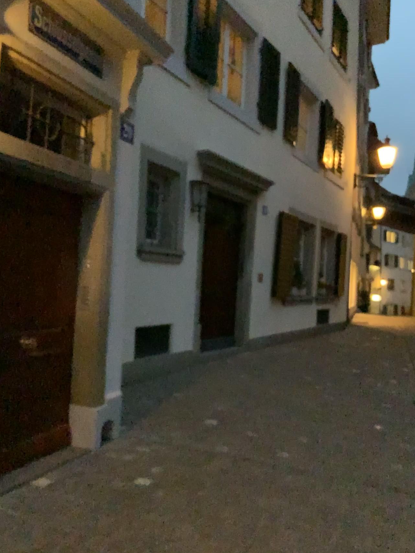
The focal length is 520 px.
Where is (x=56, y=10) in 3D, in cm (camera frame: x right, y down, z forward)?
(-91, -160, 311)

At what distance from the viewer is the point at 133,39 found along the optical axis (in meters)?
3.64

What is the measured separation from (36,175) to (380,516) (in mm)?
2841

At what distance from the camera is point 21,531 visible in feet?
8.43

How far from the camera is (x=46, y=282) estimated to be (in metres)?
3.52

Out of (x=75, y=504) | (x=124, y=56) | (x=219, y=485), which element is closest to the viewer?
(x=75, y=504)

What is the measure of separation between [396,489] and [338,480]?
0.37 metres

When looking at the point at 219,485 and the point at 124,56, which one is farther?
the point at 124,56

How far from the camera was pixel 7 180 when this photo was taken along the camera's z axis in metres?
3.01

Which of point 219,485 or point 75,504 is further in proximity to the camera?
point 219,485

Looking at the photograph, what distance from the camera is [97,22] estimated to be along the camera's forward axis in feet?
11.1

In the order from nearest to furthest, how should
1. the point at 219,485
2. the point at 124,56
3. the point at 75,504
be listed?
the point at 75,504 < the point at 219,485 < the point at 124,56

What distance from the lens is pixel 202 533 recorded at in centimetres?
267

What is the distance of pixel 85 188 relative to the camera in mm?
3694

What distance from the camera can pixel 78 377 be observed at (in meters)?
3.77

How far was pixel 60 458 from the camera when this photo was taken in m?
3.54

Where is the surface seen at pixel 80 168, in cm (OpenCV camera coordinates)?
(-86, -73, 350)

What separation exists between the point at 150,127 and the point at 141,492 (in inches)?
127

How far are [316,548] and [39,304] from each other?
85.9 inches

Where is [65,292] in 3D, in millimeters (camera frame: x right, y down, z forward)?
(-1020, 116, 3756)

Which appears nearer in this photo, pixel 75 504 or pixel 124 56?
pixel 75 504

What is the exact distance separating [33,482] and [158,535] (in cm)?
93

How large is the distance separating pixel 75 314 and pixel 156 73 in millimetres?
2300
